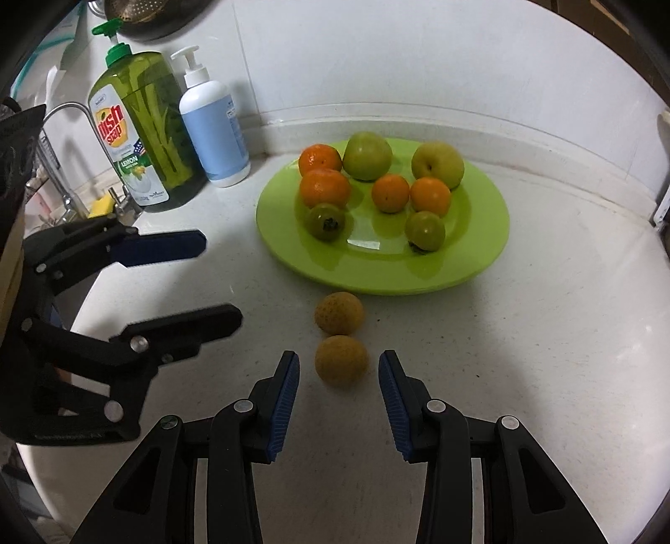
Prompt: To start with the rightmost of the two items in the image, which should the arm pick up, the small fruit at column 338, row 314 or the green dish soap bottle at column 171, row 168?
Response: the small fruit

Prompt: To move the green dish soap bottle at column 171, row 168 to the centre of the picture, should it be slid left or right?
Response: right

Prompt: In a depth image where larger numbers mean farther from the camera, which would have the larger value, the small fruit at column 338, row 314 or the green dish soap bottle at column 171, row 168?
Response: the green dish soap bottle

